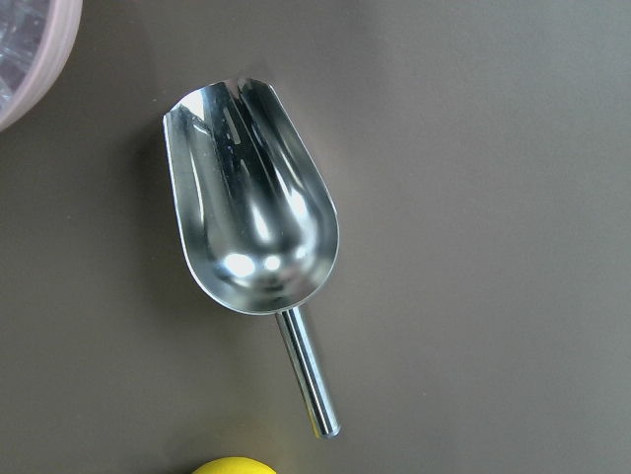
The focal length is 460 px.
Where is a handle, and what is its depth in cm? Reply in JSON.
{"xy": [292, 326], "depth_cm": 29.1}
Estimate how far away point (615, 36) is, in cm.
30.2
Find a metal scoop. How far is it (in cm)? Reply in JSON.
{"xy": [257, 219], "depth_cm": 29.6}
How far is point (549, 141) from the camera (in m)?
0.32
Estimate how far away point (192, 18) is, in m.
0.28
